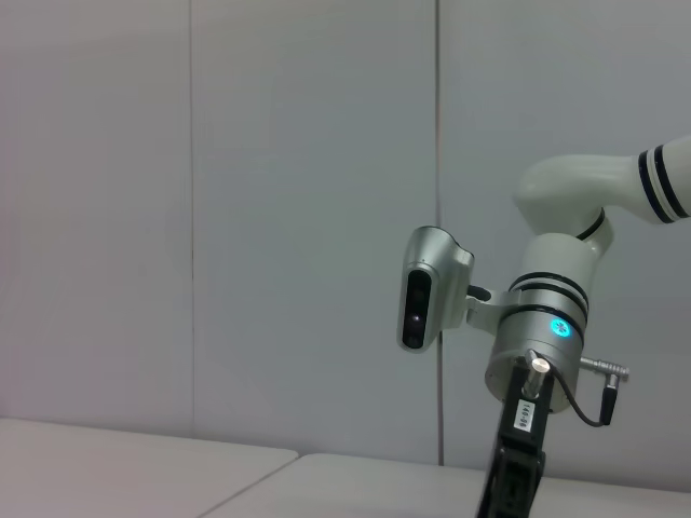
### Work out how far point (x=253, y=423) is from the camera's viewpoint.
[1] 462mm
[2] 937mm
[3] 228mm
[2]

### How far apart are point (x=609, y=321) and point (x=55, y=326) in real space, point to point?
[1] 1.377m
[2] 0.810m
[2]

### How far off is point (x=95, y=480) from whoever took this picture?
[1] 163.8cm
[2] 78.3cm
[2]

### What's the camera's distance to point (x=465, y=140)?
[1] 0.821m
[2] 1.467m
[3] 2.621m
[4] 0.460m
[1]

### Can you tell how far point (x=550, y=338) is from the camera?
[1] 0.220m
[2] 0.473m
[2]

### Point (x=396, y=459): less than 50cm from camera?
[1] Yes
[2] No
[2]

